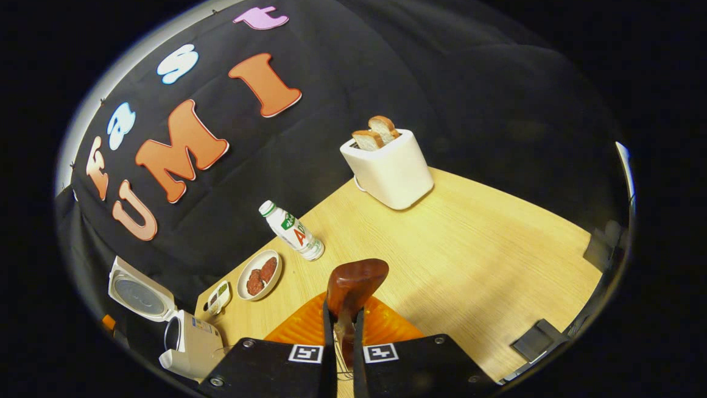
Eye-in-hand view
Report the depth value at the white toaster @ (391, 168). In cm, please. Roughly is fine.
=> 36 centimeters.
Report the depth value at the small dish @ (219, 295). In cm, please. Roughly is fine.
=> 53 centimeters.
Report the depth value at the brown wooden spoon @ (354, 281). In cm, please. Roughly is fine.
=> 9 centimeters.
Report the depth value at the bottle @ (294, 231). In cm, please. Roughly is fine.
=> 42 centimeters.
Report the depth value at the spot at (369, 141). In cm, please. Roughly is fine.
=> 39 centimeters.
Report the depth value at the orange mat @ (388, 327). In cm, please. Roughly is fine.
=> 8 centimeters.
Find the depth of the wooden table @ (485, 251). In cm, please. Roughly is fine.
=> That's 25 centimeters.
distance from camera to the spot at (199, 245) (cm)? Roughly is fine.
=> It's 66 centimeters away.
